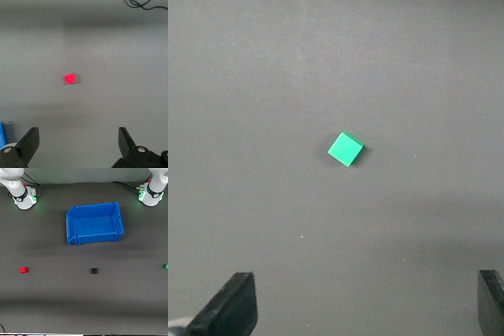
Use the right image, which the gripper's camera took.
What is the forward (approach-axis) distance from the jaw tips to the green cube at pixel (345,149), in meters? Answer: Close to 0.391 m.
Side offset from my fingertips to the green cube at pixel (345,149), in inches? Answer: 2.3 in to the left, more or less.
